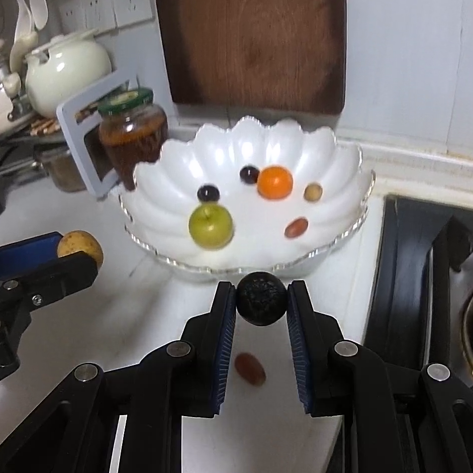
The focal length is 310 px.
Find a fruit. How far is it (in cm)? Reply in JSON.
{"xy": [210, 220], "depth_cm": 31.0}
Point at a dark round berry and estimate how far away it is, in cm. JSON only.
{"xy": [207, 193], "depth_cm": 38.4}
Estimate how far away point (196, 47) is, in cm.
38.8
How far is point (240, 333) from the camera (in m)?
0.262
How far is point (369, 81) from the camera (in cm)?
36.3
